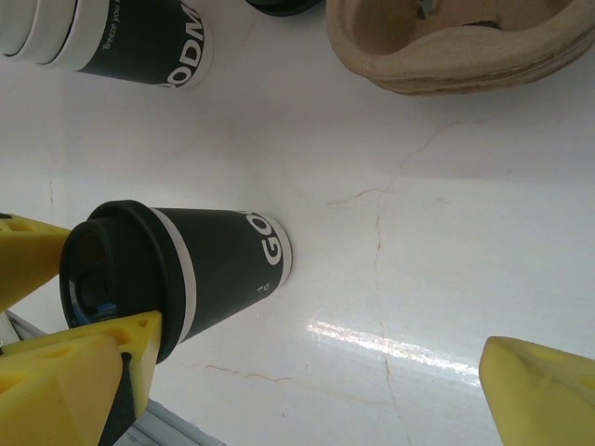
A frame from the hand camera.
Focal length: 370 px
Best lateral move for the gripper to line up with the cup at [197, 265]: left.
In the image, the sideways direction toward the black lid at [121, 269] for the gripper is left.
